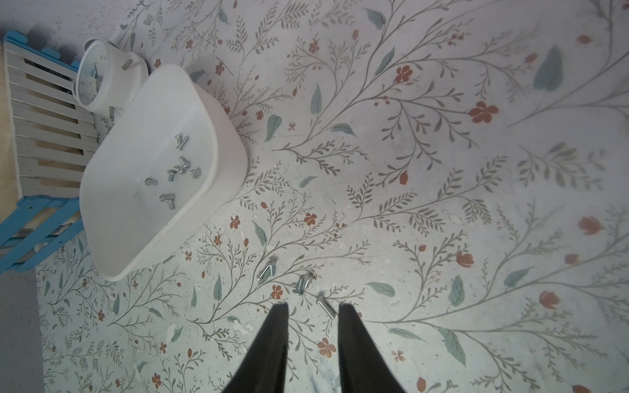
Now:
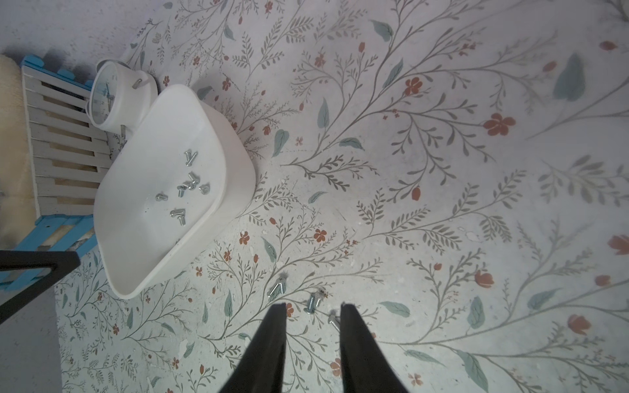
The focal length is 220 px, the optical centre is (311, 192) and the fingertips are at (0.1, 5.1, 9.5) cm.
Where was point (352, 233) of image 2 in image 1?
[342, 217]
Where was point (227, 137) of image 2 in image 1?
[220, 121]
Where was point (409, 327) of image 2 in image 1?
[394, 306]
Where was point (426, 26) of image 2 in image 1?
[418, 15]
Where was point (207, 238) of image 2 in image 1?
[197, 222]
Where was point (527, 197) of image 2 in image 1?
[507, 182]
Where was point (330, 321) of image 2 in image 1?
[318, 301]
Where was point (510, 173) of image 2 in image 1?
[492, 158]
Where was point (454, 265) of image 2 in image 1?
[438, 247]
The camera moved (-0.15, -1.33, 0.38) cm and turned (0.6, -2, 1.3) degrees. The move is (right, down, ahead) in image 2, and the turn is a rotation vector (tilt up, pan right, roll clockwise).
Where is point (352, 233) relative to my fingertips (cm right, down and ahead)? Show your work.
Same point in image 1: (342, 217)
Lens distortion: small
Corrected for the turn = (342, 217) rotated by (-0.6, 2, -1.3) degrees = (351, 219)
Disparity in y = 219 − 233 = -14 px
Pixels from centre = 219 − 192 = 27 px
Depth = (focal length × move down − pixels from centre × move ahead) / disparity = (220 × (-1.33) − 27 × 0.38) / (-14) = (-292.6 − 10.26) / (-14) = -302.86 / (-14) = 21.6 cm
Right of the camera ≈ 4.0 cm
Down from the camera ≈ 3.8 cm
Offset = (right, down, depth) − fingertips = (4.0, 3.8, 21.6) − (0.1, 5.1, 9.5) = (3.9, -1.3, 12.1) cm
Would closing now pinch that exact spot? no
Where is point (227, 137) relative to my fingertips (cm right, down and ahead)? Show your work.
Same point in image 1: (220, 121)
Lens distortion: small, but non-square pixels can throw off triangulation
Depth by eye ≈ 24.4 cm
Right of the camera ≈ -9.3 cm
Down from the camera ≈ -5.6 cm
Offset = (right, down, depth) − fingertips = (-9.3, -5.6, 24.4) − (0.1, 5.1, 9.5) = (-9.4, -10.7, 14.9) cm
Would closing now pinch that exact spot? no
